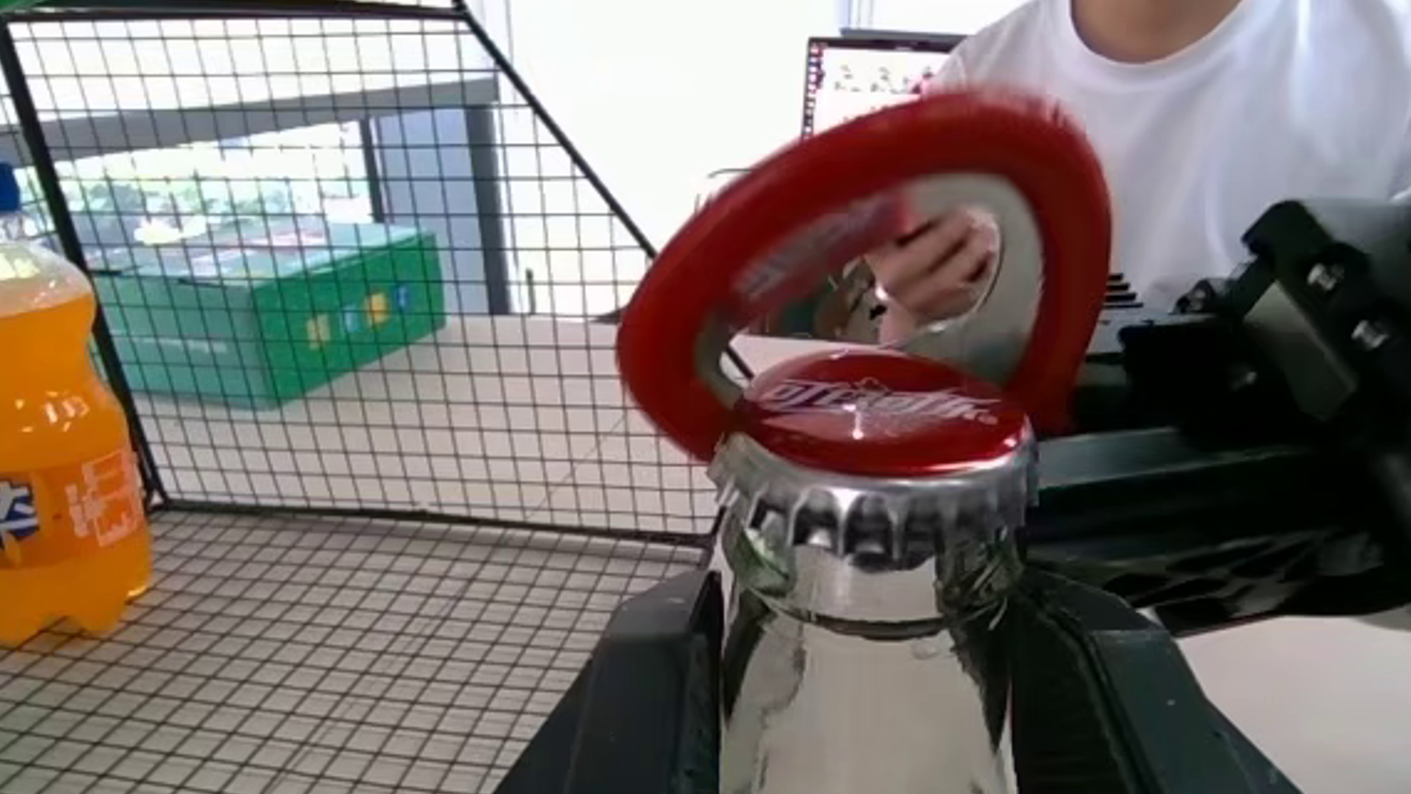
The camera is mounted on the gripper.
1. check: width of the cap located at (864,455) < 5 centimeters?
A. No
B. Yes
B.
2. For this image, determine the depth of the red bottle opener located at (822,202).
A. 23 centimeters
B. 13 centimeters
C. 7 centimeters
C.
